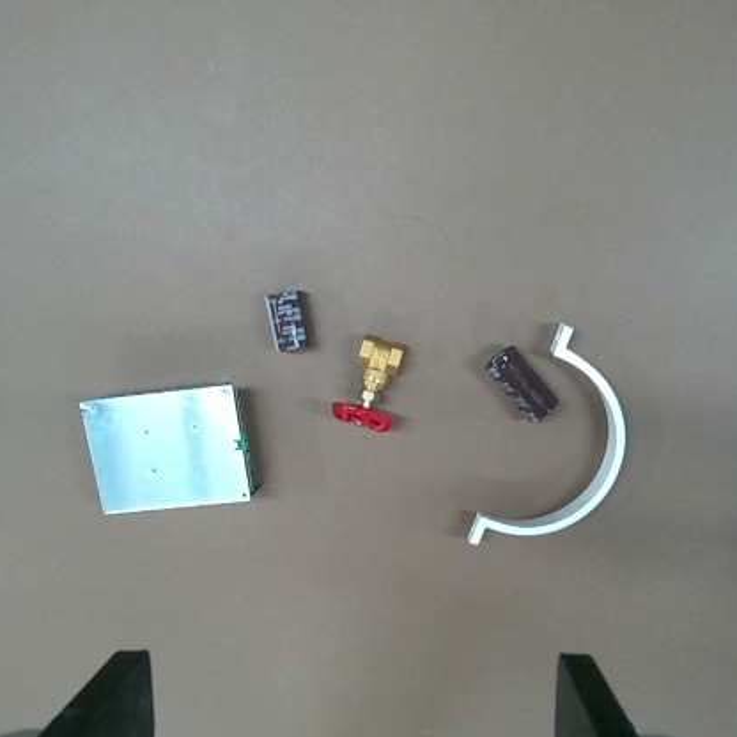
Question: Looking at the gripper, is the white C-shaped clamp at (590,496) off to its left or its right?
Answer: right

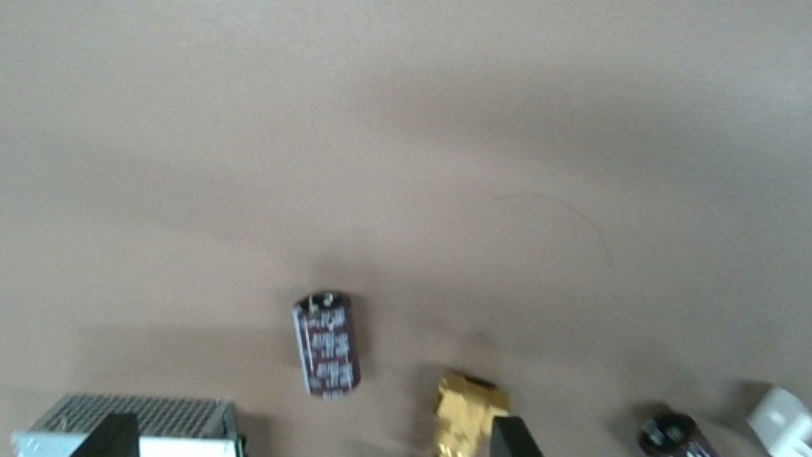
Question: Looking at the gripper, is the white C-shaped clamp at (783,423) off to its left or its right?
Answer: right

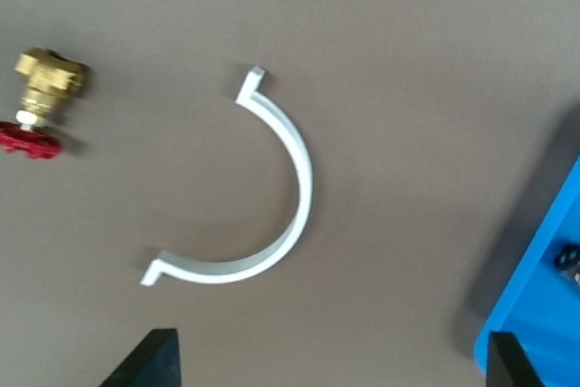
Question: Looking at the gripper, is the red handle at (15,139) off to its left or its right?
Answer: left

